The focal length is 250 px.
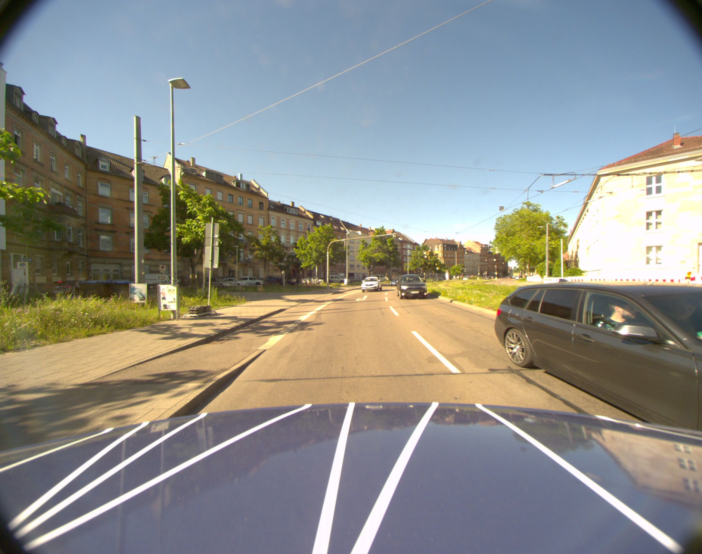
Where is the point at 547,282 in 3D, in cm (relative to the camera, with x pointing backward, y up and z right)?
(-2689, -31, 2126)

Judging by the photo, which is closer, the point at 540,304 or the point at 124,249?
the point at 540,304

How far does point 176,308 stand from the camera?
8852 mm

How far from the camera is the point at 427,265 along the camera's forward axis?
77.4 meters

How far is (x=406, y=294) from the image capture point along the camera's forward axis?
16355 millimetres

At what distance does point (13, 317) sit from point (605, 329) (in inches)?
457

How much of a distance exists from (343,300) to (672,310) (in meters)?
15.8

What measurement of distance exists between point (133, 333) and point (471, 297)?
1385cm

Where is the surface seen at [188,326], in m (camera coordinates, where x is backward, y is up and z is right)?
(-8.26, -1.57, -5.49)

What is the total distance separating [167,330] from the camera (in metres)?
7.55

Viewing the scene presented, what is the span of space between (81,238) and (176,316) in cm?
3589

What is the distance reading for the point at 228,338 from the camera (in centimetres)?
732

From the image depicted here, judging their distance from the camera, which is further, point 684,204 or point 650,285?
point 684,204

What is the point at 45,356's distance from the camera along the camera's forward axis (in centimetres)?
502

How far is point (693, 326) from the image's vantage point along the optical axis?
118 inches

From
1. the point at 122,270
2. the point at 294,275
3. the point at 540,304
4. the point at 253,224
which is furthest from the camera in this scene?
the point at 294,275

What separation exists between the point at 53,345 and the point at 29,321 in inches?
55.7

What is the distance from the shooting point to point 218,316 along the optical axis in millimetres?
10459

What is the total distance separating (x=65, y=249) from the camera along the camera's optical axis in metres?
25.7

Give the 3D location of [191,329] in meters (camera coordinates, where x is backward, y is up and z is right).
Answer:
(-7.89, -1.59, -5.15)

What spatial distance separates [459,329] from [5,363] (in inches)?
399

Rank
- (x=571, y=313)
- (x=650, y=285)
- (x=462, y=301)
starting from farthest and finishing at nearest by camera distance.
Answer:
(x=650, y=285) → (x=462, y=301) → (x=571, y=313)

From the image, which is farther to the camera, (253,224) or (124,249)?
(253,224)
